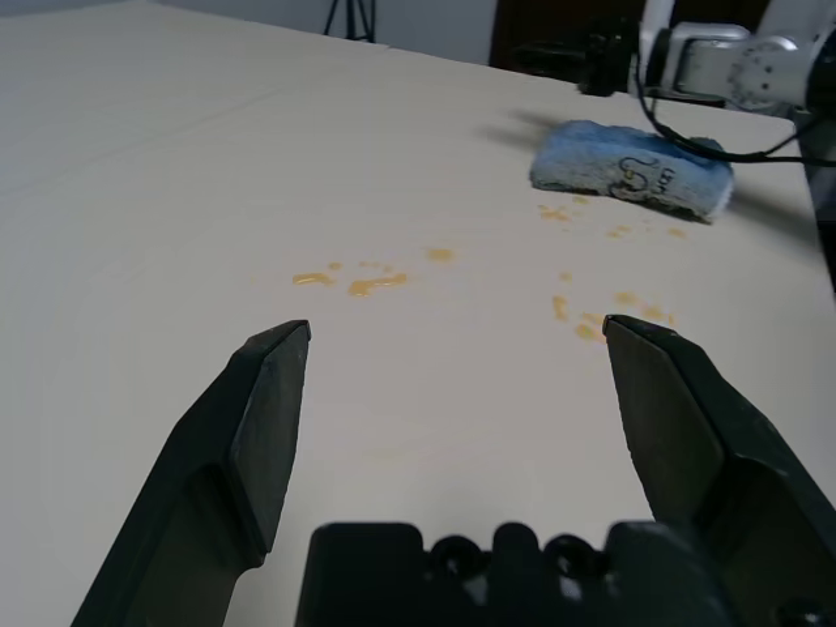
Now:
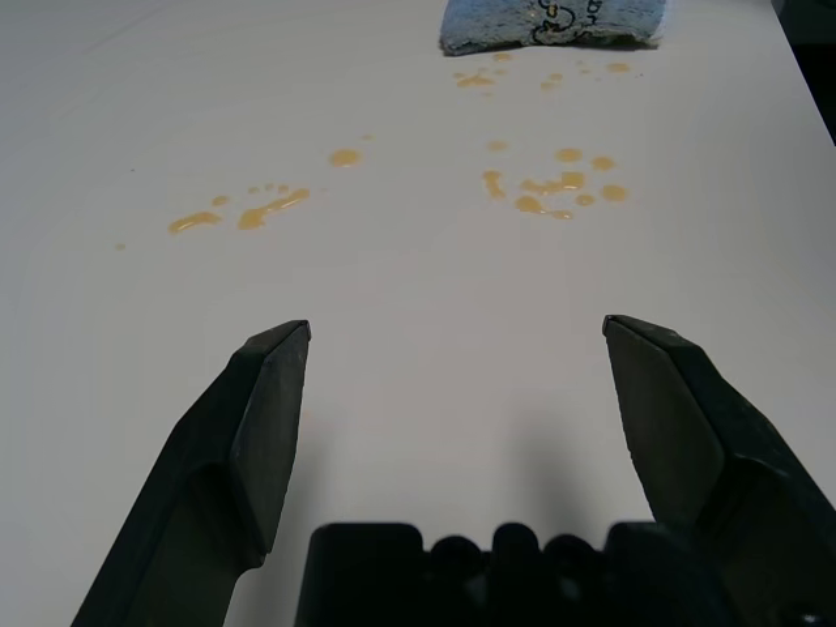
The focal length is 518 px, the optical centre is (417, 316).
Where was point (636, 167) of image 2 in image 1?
[679, 322]
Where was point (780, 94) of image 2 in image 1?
[809, 290]
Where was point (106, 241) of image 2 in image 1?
[239, 276]
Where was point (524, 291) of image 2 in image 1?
[573, 403]
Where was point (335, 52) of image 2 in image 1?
[440, 162]
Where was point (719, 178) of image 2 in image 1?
[747, 348]
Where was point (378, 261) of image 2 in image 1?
[457, 349]
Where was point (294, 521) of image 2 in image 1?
hidden
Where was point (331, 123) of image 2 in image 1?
[431, 222]
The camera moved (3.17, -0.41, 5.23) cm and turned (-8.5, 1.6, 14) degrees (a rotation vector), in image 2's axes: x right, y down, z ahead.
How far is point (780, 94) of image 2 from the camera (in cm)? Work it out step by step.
Match in image 1: (809, 290)
Lens distortion: small
With the camera's turn undone = (809, 290) rotated by (8.5, -1.6, -14) degrees = (772, 119)
Shift in y = 119 − 94 = 25 px
Pixels from centre = 119 − 316 = -197 px
Depth = (focal length × move down − pixels from centre × move ahead) / shift = (518 × (-0.41) − (-197) × 5.23) / 25 = (-212.38 − (-1030.31)) / 25 = 817.93 / 25 = 32.7 cm
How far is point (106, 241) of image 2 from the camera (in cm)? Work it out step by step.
Match in image 1: (239, 276)
Lens distortion: small
With the camera's turn undone = (239, 276) rotated by (8.5, -1.6, -14) degrees = (206, 245)
Shift in x = 206 − 106 = 100 px
Pixels from centre = 206 − 417 = -211 px
Depth = (focal length × move right − pixels from centre × move ahead) / shift = (518 × 3.17 − (-211) × 5.23) / 100 = (1642.06 − (-1103.53)) / 100 = 2745.59 / 100 = 27.5 cm
